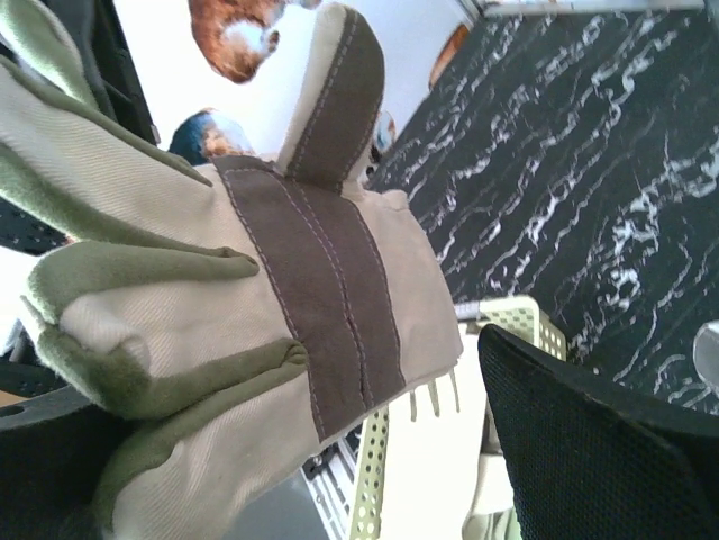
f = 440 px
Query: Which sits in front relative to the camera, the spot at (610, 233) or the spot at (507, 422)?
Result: The spot at (507, 422).
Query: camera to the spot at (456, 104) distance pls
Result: About 30.0 inches.
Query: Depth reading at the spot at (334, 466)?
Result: About 25.0 inches.
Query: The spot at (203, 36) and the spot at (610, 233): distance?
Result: About 25.7 inches.
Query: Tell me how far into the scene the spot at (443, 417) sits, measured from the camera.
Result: About 19.0 inches.
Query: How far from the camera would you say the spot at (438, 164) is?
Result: About 28.8 inches.
